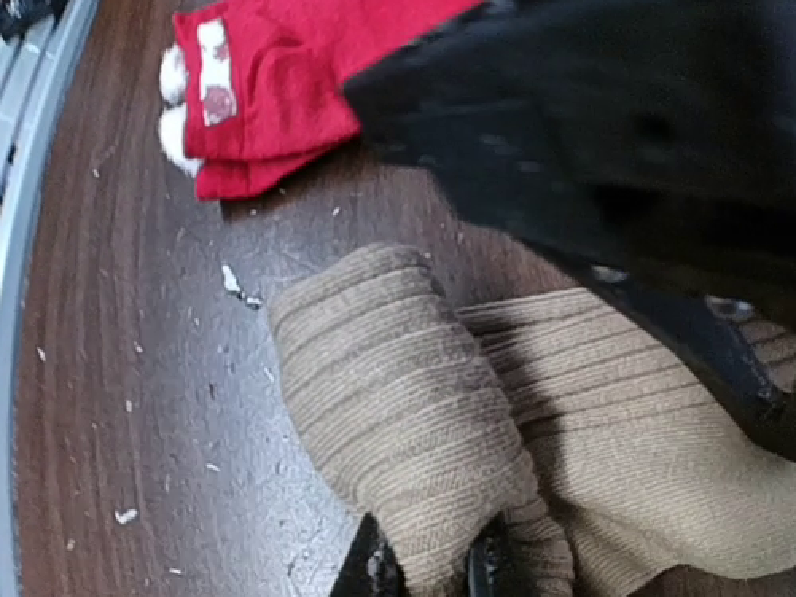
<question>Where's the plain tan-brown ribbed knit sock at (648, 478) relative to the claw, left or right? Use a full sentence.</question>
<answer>Relative to the end effector, the plain tan-brown ribbed knit sock at (648, 478) falls on the right.</answer>
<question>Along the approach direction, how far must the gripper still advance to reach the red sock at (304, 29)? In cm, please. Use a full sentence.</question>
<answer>Counting only the direction the gripper points, the red sock at (304, 29) is ahead of the jaw tips by 11.0 cm.</answer>
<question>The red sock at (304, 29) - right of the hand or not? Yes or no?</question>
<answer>no</answer>
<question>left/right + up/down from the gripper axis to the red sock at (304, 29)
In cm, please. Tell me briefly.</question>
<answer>It's 4.0 cm to the left and 8.6 cm up.</answer>
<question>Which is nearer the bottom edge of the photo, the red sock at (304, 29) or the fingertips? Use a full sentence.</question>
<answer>The fingertips are nearer the bottom of the photo than the red sock at (304, 29).</answer>
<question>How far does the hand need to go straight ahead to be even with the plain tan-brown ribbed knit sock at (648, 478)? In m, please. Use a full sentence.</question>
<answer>The plain tan-brown ribbed knit sock at (648, 478) lies ahead of the gripper tips, along the gripper axis, by 0.007 m.</answer>
